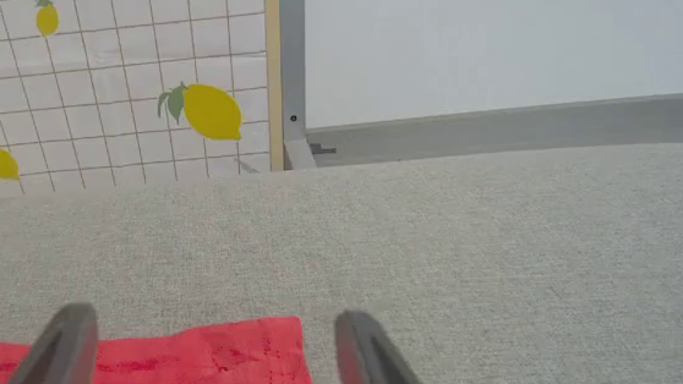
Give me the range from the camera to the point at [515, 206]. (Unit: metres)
0.375 metres
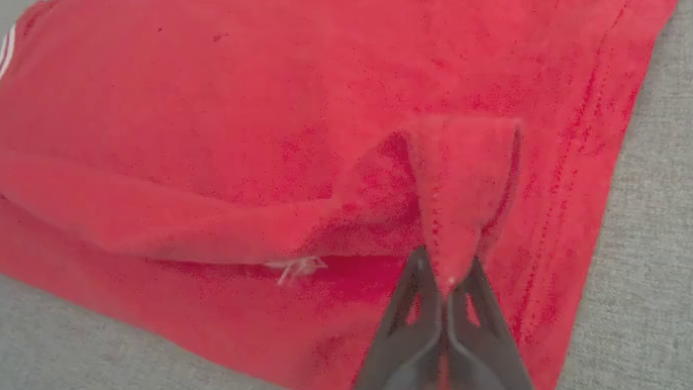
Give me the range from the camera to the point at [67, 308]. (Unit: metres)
0.239 metres
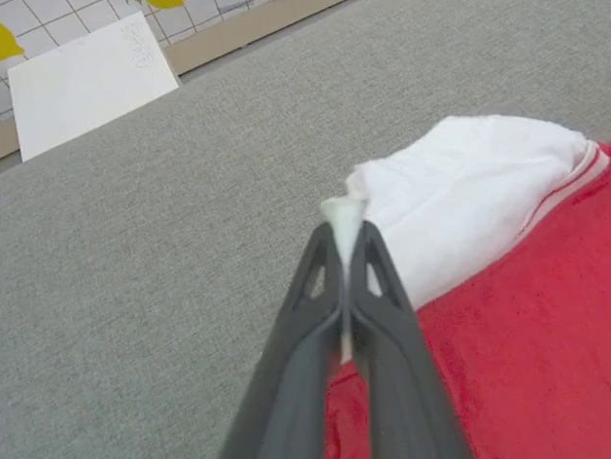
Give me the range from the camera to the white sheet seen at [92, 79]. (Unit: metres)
0.682 metres
